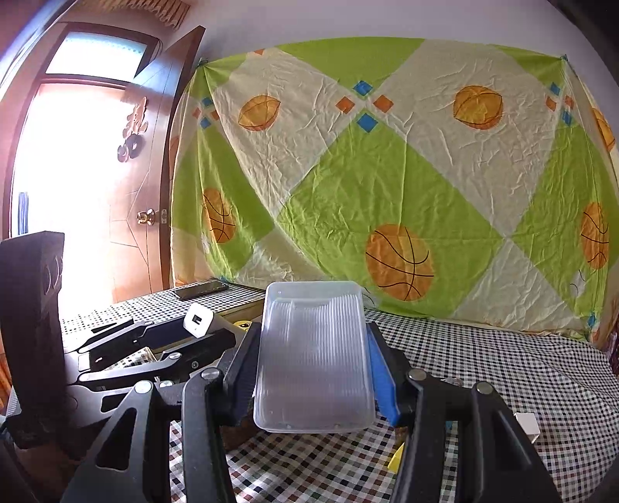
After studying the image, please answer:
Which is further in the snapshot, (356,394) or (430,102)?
(430,102)

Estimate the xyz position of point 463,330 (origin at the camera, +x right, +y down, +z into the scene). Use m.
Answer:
(0.331, 0.140, 0.431)

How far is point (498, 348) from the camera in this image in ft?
1.117

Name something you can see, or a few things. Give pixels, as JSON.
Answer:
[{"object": "clear ribbed plastic box", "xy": [314, 358]}]

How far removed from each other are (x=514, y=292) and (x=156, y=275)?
1137 mm

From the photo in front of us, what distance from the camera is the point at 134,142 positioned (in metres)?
0.771

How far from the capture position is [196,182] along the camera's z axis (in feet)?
2.249

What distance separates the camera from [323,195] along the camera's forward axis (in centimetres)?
52.0

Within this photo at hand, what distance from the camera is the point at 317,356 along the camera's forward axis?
10.2cm

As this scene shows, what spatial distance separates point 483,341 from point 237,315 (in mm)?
490

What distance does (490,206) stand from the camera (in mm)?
376

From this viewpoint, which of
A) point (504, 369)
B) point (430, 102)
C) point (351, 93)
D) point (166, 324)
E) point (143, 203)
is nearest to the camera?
point (166, 324)

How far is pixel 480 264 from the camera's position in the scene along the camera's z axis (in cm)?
40.4

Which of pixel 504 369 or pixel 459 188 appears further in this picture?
pixel 459 188

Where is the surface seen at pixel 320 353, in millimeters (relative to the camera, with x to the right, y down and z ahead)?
(4, 39, 103)

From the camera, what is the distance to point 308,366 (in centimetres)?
10.0

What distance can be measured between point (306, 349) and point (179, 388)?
5.8 cm

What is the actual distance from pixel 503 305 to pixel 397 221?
0.307 meters
